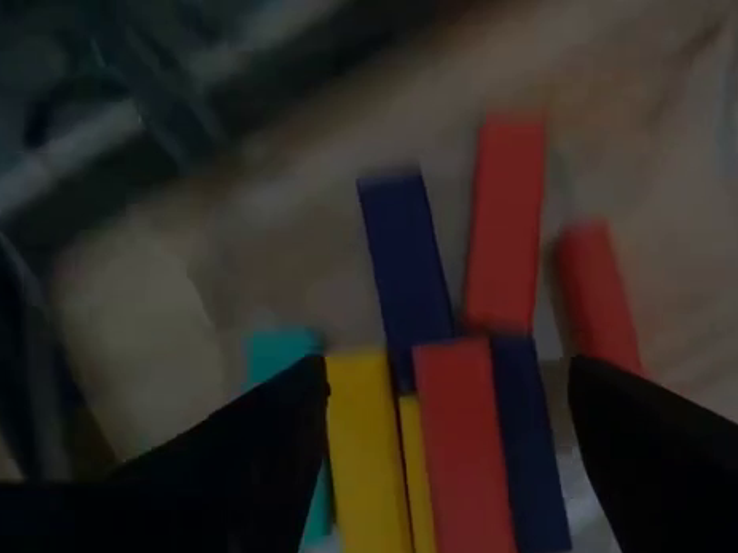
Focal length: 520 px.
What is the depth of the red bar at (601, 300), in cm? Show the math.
Real span ≈ 2.0 cm
Edges: (566, 308), (625, 295)
Apparent span = √((625 - 566)² + (308 - 295)²) = 60 px
Distance = focal length · real span / apparent span = 520 · 2.0 / 60 = 17.3 cm
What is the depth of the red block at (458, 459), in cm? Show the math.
Real span ≈ 2.4 cm
Edges: (428, 464), (502, 454)
Apparent span = √((502 - 428)² + (464 - 454)²) = 75 px
Distance = focal length · real span / apparent span = 520 · 2.4 / 75 = 16.6 cm
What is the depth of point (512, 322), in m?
0.179
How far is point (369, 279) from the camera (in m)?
0.202
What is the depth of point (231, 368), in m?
0.202
